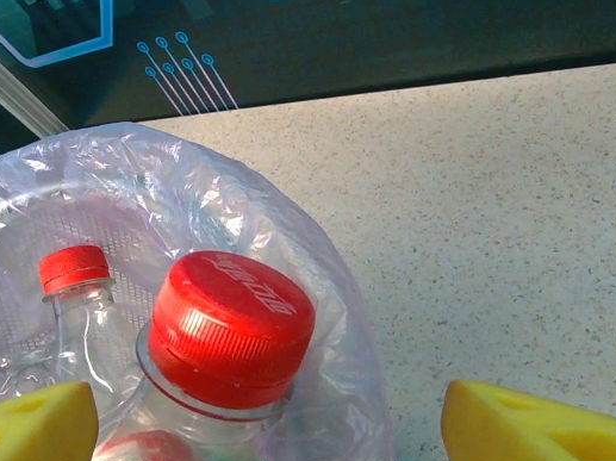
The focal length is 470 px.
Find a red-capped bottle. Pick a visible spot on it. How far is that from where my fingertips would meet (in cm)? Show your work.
Where the fingertips would meet: at (268, 405), depth: about 9.3 cm
Red-capped bottle: at (230, 324), depth: about 8.1 cm
Ahead = object depth - fingertip depth = 8.1 - 9.3 = -1.2 cm
Right of the fingertips: about -0.7 cm
Down from the fingertips: about -1.9 cm
Distance = sqrt(ahead^2 + right^2 + down^2) = sqrt((-1.2)^2 + (-0.7)^2 + (-1.9)^2) = 2.4 cm
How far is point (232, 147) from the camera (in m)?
0.632
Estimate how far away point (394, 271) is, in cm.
41.9
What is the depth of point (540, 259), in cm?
36.6
